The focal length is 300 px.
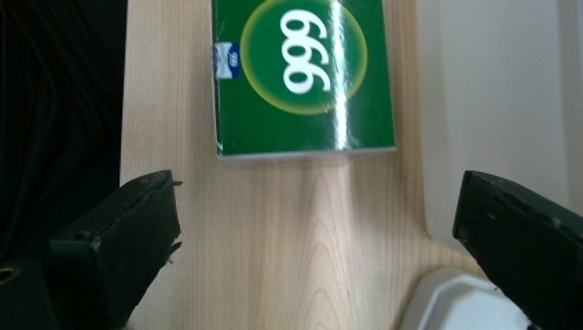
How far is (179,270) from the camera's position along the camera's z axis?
7.30 inches

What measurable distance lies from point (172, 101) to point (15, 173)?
0.172m

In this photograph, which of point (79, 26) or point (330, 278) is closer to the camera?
point (330, 278)

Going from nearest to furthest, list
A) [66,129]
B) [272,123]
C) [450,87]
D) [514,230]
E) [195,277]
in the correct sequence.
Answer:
[514,230], [272,123], [195,277], [450,87], [66,129]

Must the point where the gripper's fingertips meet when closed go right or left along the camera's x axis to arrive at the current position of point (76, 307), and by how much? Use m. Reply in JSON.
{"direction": "left", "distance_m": 0.051}

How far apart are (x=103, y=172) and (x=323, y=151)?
258 mm

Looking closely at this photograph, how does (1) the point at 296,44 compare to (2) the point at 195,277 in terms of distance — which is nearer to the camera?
(1) the point at 296,44

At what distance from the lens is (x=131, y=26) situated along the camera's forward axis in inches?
7.67

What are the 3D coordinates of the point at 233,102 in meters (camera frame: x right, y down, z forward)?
(-0.024, -0.025, 0.122)

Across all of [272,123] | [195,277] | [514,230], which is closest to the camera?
[514,230]

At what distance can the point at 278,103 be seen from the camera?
122 millimetres

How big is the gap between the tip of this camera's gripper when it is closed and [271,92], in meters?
0.041

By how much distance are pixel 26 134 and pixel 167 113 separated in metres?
0.160

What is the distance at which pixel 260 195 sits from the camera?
19.3cm

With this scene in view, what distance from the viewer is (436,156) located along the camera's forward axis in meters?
0.204

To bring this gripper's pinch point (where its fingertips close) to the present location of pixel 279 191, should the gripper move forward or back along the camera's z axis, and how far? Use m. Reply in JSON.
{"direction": "forward", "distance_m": 0.082}

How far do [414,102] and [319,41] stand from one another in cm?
11.1

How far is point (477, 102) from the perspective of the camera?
0.207m

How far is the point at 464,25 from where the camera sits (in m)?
0.210

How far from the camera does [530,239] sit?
6.6 centimetres

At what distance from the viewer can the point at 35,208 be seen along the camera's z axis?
0.262 meters

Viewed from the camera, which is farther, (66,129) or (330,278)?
(66,129)

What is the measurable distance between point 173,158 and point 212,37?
9.2cm

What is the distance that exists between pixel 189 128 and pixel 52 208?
0.178 m

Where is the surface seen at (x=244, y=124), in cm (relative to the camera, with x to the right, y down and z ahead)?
(-1.9, -1.6, 12.2)

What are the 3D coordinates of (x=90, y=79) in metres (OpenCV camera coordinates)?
(-0.199, -0.085, 0.294)

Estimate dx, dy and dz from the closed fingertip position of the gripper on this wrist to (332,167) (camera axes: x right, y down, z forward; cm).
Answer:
(1.8, -0.5, 8.6)
